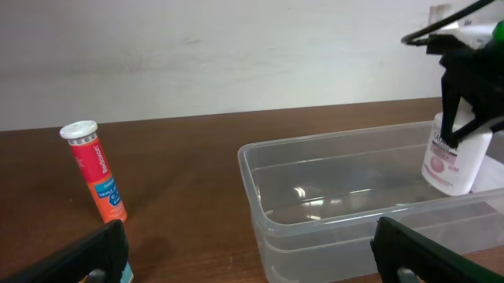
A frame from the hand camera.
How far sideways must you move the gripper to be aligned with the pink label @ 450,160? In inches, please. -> 9.4 to the right
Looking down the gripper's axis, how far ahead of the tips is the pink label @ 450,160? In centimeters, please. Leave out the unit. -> 19.5
